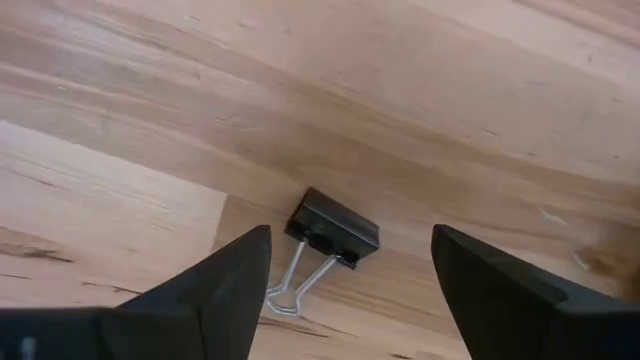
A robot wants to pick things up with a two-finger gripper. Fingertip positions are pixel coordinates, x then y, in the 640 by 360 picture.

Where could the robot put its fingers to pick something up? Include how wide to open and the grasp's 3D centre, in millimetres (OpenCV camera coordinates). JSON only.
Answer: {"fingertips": [[276, 196], [385, 262]], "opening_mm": 53, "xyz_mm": [3, 21, 132]}

